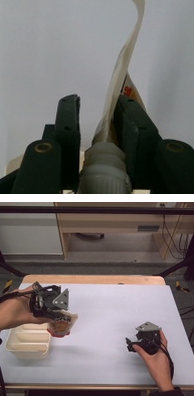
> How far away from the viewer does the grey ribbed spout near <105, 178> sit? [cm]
7.4
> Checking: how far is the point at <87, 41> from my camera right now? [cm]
33.1
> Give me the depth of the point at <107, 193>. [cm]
7.1
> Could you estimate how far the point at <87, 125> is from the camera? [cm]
33.5
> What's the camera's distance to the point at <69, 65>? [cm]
34.0
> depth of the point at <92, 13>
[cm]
32.8
